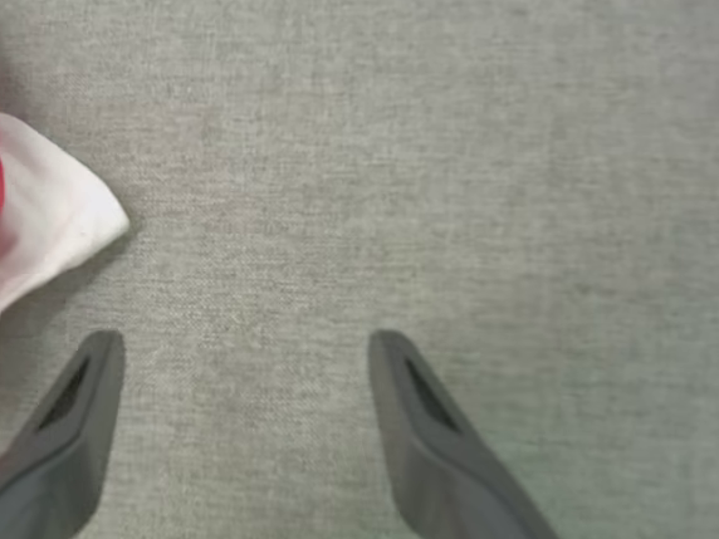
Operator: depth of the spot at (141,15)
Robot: 0.164 m
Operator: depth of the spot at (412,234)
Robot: 0.151 m
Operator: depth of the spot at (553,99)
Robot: 0.161 m
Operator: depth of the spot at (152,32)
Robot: 0.163 m
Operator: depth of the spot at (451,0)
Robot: 0.167 m
